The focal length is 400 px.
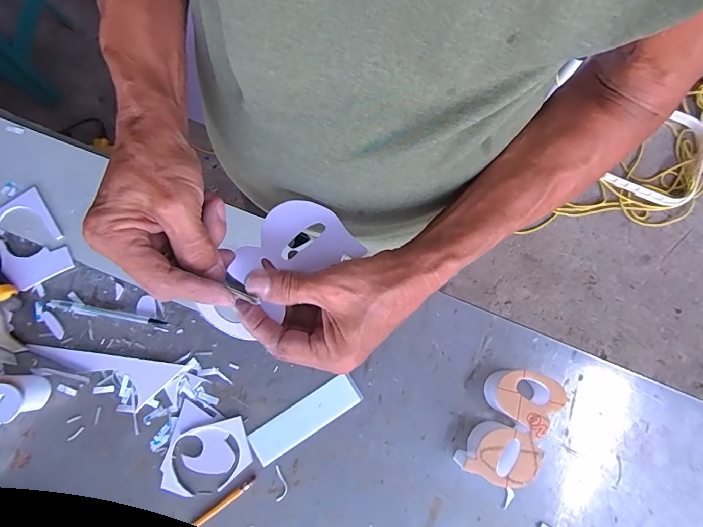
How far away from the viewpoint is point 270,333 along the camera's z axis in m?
0.29

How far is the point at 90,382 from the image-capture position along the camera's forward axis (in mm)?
480

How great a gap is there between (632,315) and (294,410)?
1.20 metres

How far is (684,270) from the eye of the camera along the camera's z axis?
4.114ft

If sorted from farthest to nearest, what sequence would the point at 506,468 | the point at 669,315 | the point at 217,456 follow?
the point at 669,315, the point at 217,456, the point at 506,468

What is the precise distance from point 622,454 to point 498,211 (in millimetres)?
364

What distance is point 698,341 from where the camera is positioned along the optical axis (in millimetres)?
1227

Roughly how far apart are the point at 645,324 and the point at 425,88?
4.374ft

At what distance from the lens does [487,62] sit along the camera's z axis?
230mm

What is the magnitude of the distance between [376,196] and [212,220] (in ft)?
0.39

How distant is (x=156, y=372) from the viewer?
0.48m

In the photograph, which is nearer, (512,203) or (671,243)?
(512,203)

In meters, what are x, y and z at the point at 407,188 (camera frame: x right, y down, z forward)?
(0.041, -0.056, 0.298)

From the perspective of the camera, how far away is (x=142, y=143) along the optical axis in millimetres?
246

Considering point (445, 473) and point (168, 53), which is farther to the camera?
point (445, 473)

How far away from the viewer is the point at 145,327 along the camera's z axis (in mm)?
497

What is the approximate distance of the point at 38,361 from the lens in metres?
0.48

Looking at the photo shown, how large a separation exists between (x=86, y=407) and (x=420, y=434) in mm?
393

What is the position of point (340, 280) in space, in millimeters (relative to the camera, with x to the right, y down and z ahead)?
(-7, 11, 268)

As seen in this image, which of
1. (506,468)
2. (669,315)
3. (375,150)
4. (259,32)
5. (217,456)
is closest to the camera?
(259,32)

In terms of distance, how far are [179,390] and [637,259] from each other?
137.8 centimetres

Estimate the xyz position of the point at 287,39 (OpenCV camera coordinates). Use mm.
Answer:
(-36, -128, 232)

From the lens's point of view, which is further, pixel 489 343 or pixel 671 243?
pixel 671 243
